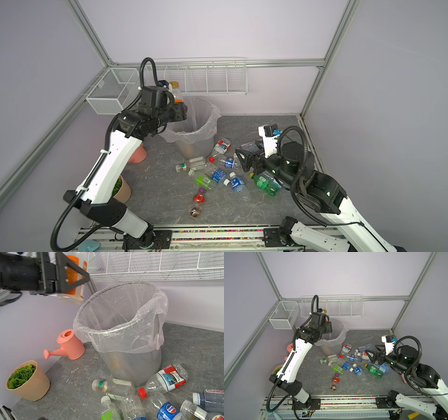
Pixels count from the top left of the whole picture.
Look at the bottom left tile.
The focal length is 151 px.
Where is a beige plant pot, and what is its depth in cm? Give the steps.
Pixel: (29, 380)
Edges: (14, 370), (46, 393)
Size in the image = sqrt((46 - 14)^2 + (393 - 370)^2) = 39 px
Physical size: about 16.6 cm
Distance from the camera = focal length * physical size / size in the image = 151 * 16.6 / 39 = 64.3 cm
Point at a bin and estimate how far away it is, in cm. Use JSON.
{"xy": [122, 331], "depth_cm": 37.3}
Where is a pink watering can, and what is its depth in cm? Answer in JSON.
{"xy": [69, 346], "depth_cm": 73.3}
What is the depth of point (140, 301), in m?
0.556
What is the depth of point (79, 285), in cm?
31.4
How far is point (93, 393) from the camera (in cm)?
60.6
